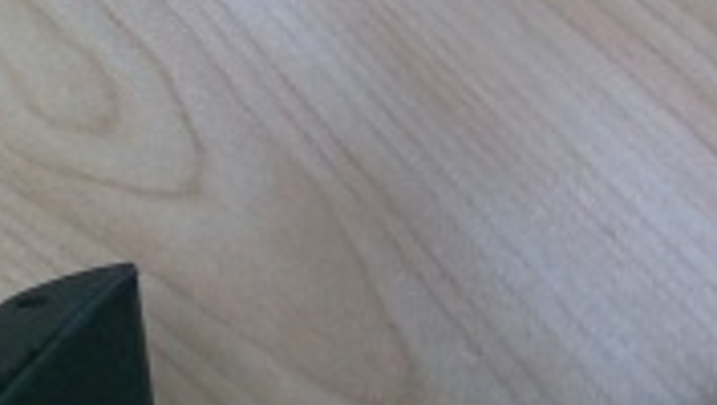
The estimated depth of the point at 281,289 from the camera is 10.7 cm.
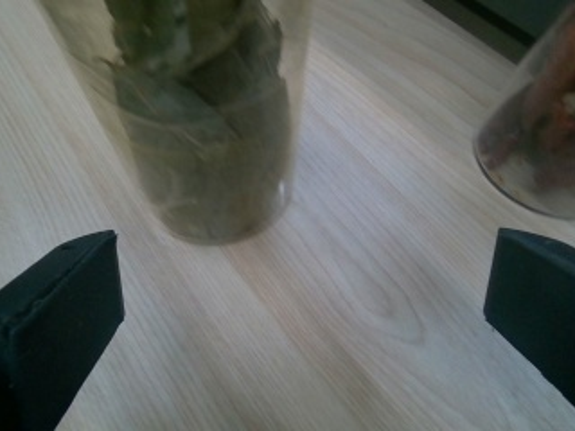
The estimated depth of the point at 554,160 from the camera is 14.7 cm.
